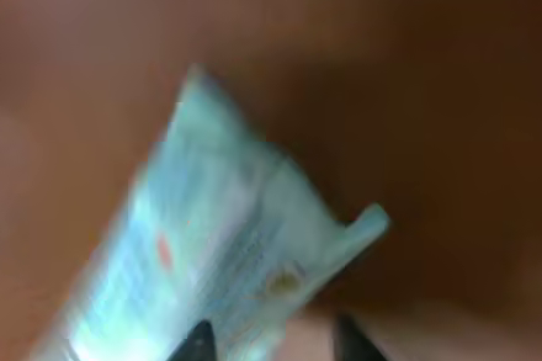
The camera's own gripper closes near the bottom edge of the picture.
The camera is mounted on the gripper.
(1) Where do I need to move, side to side and up and down, to be pointing at the packet, in inches?
Solution: Left: 0.8 inches, then up: 0.1 inches
(2) Looking at this photo, what's the depth of the packet?
1) 5.3 inches
2) 8.4 inches
Solution: 1
